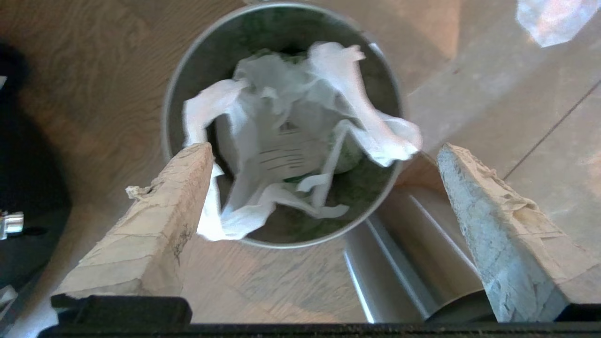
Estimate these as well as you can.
Depth of the point at <350, 280> from the viewer?
1: 0.62 m
2: 0.31 m
3: 1.24 m

1: 0.62 m

What is the depth value of the point at <563, 76>?
1: 0.28 m
2: 0.54 m

2: 0.54 m

Estimate the camera's range to the point at <269, 307>.
1: 0.38 m
2: 1.79 m
3: 1.06 m
4: 0.63 m

4: 0.63 m

camera to the point at <246, 290> distance pls
1: 1.04 m
2: 0.62 m
3: 1.74 m
4: 2.91 m

2: 0.62 m

From this vantage point, how far off is the point at <65, 220>?
1: 0.55 m
2: 0.92 m

1: 0.55 m

